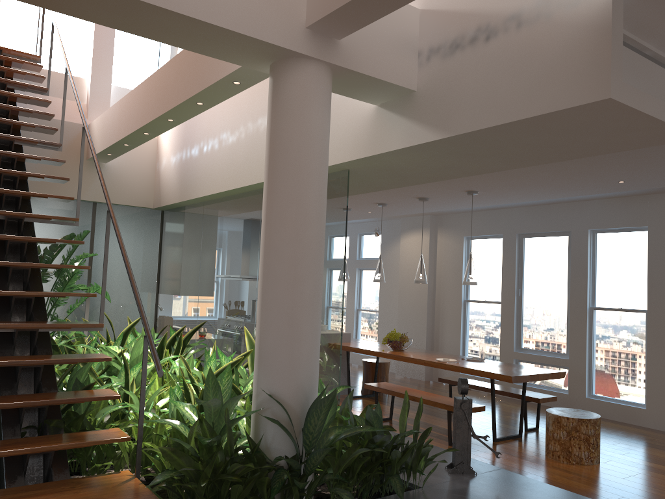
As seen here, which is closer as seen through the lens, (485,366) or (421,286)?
(485,366)

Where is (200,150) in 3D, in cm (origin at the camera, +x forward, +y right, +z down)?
(567, -129, -98)

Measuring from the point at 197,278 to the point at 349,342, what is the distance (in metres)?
2.76

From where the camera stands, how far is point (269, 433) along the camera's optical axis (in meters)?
2.73

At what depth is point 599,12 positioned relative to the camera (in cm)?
240

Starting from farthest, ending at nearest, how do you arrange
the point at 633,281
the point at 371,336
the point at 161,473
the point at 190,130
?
the point at 371,336 > the point at 633,281 > the point at 190,130 > the point at 161,473

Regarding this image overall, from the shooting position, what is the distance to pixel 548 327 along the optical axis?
7.83 metres

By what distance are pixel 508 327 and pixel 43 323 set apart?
6.60 m

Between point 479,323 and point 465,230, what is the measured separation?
1444 mm

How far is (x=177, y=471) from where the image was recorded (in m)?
2.41

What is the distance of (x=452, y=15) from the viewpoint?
3066mm

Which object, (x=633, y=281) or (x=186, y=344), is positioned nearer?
(x=186, y=344)

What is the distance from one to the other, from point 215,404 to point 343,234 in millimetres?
1640

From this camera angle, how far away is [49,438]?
8.81 feet

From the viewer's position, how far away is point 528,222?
8.11 meters

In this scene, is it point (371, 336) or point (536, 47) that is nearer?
point (536, 47)

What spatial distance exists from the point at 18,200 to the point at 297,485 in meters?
2.90

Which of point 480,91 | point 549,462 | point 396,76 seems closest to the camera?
point 480,91

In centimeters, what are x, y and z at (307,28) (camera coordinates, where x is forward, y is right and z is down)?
(281, -12, -108)

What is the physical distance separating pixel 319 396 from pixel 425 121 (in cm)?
158

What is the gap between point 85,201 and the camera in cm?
631

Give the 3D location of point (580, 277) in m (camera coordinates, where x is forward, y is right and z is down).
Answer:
(7.42, 3.20, 0.36)

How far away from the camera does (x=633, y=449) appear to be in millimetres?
5642
